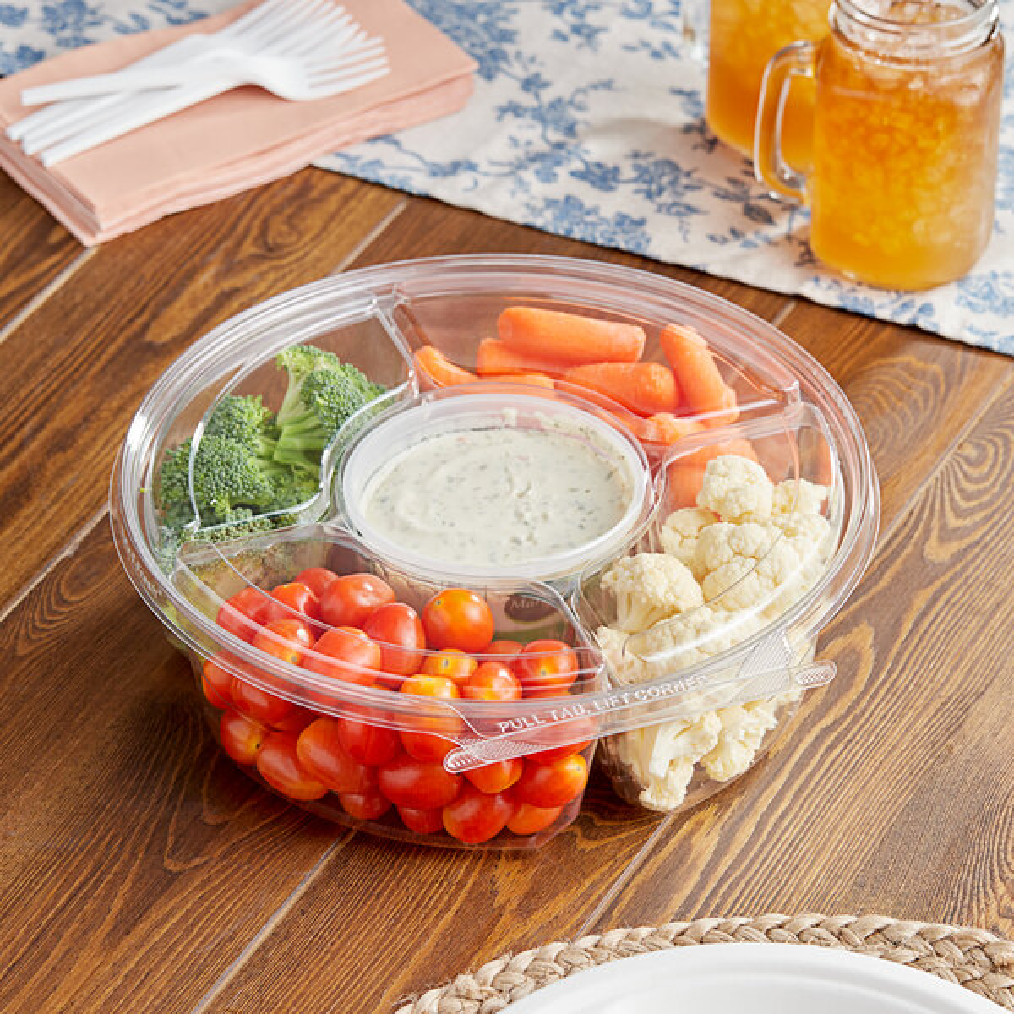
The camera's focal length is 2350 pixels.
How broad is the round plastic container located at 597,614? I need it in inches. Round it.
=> ~10 inches
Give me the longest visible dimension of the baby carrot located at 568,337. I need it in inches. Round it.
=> ~2 inches
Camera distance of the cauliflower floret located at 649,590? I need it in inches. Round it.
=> ~30 inches
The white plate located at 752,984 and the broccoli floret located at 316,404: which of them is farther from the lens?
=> the broccoli floret
